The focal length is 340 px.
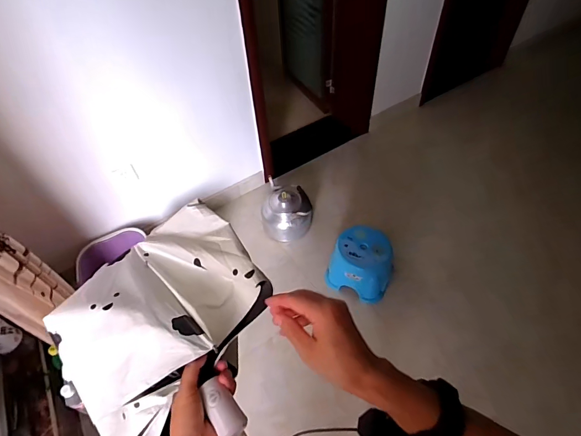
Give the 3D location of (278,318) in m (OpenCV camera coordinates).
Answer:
(-0.013, 0.103, 0.358)

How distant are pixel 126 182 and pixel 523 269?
5.919 ft

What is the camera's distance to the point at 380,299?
4.819 feet

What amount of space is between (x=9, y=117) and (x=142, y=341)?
1.327 metres

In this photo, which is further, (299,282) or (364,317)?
(299,282)

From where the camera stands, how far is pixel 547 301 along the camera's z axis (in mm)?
1516

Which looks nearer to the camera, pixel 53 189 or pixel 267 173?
pixel 53 189

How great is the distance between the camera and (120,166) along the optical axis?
4.849 feet

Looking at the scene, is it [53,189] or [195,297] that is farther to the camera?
[53,189]

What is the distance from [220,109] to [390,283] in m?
1.092

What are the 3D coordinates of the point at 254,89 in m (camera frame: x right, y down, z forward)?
(-0.171, -0.613, 1.619)

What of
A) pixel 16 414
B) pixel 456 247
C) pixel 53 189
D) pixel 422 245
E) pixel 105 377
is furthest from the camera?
pixel 422 245

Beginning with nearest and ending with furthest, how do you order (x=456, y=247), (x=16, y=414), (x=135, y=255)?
(x=135, y=255) → (x=16, y=414) → (x=456, y=247)

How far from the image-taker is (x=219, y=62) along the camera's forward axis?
4.729 feet

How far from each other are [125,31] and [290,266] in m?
1.204

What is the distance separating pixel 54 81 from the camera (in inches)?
50.47

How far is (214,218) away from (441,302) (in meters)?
1.557

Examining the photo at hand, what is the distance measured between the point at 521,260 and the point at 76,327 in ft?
5.672

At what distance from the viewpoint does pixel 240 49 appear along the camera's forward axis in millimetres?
1434

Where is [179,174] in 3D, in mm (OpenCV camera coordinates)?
(-531, -211, 1632)

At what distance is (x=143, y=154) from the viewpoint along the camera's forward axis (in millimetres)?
1514

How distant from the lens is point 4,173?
1299 mm

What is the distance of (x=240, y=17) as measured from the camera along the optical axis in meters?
1.333
